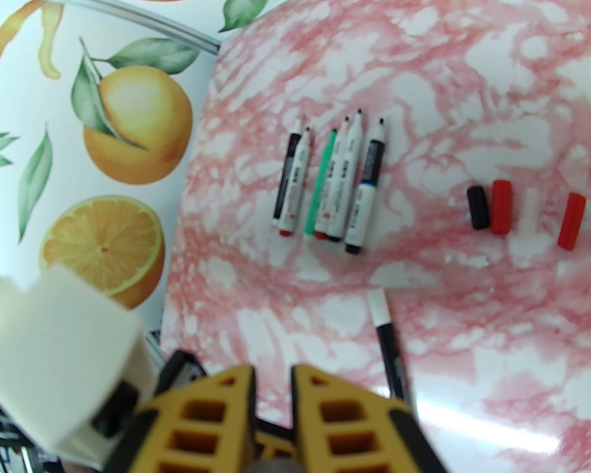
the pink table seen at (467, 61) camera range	23 cm
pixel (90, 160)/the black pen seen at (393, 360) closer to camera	the black pen seen at (393, 360)
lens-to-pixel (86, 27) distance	48 cm
